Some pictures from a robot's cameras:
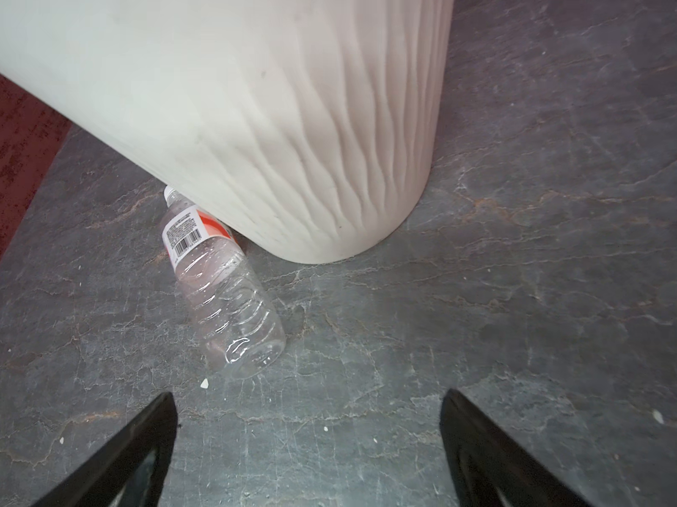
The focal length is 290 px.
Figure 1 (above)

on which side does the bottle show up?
Left.

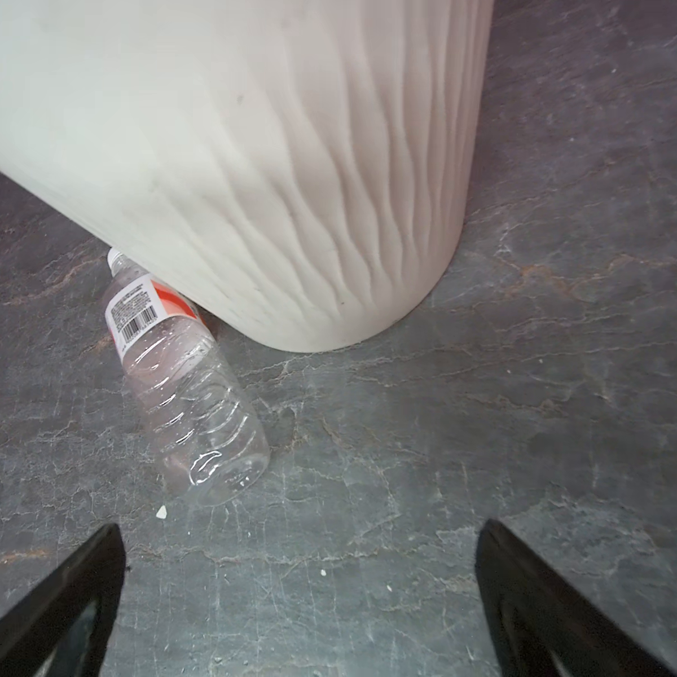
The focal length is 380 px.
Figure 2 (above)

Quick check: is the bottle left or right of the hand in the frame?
Left.

